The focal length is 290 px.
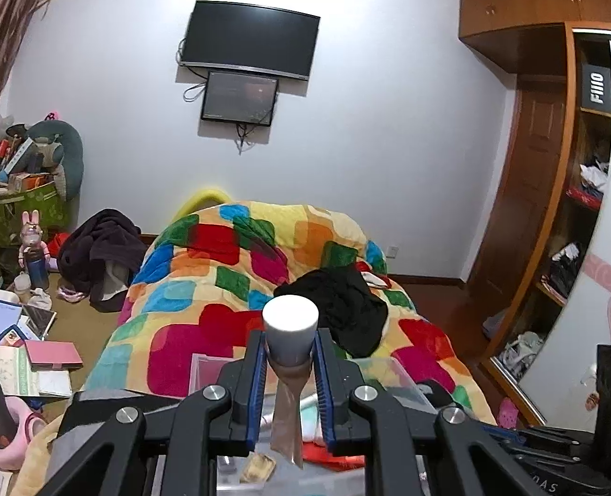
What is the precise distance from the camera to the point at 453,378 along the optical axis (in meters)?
0.580

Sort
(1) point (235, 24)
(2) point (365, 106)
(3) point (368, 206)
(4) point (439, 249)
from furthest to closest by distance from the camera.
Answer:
(4) point (439, 249), (3) point (368, 206), (2) point (365, 106), (1) point (235, 24)

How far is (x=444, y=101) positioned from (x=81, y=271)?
2287mm

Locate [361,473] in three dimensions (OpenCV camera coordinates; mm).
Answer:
(48, 180, 177)

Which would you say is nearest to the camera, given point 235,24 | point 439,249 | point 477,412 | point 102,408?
point 102,408

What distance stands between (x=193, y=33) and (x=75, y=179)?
3.480 ft

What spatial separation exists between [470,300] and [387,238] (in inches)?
38.15

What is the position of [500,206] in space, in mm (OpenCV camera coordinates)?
(1605, -362, 1972)

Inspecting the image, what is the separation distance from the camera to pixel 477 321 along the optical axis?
1863mm

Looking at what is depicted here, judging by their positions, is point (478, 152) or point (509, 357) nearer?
point (509, 357)

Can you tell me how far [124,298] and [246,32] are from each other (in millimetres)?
1456

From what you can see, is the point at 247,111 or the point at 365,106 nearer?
the point at 247,111

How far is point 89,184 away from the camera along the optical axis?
4.574 feet

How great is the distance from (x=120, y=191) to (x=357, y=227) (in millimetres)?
1403

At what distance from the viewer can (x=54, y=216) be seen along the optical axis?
1.152 metres

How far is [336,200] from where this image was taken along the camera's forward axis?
1.866 meters

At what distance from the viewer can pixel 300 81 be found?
1497 millimetres

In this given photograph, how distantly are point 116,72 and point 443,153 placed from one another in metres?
2.241

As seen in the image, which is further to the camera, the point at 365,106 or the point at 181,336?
the point at 365,106

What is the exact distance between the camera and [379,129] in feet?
5.643

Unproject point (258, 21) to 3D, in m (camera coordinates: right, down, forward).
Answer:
(-0.241, -1.268, 1.231)

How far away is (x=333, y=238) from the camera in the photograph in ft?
3.221

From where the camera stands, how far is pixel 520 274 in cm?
171.1
